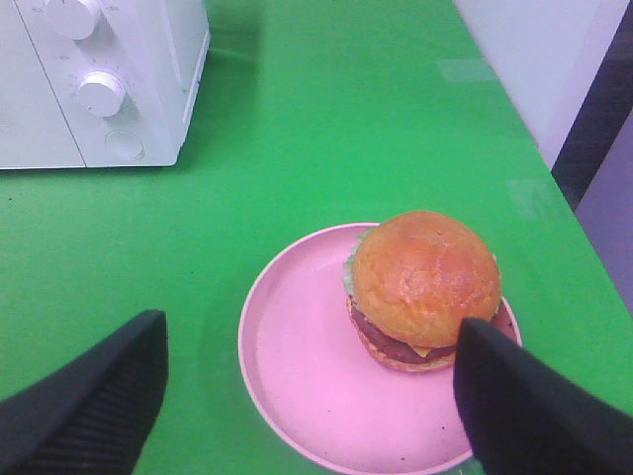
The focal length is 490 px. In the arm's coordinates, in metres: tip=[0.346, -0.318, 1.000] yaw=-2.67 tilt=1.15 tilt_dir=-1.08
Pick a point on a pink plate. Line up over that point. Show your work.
Pink plate: pixel (297, 386)
Where the gripper would land: below the image
Gap right in the image ~ -0.022 m
Gap up in the image ~ 0.107 m
Image right, in the arm's axes = (cos(yaw), sin(yaw)) = (cos(-2.67), sin(-2.67)) = (-0.891, -0.454)
Image up, in the arm's axes = (-sin(yaw), cos(yaw)) = (0.454, -0.891)
Move = gap right * image right + gap up * image up = -0.022 * (-0.891, -0.454) + 0.107 * (0.454, -0.891) = (0.068, -0.085) m
Target = tip + move = (0.346, -0.318) + (0.068, -0.085) = (0.414, -0.403) m
Length of the move = sqrt(0.068**2 + (-0.085)**2) = 0.109 m
Lined up before the move (within 0.02 m)? 0.109 >= 0.02, so no
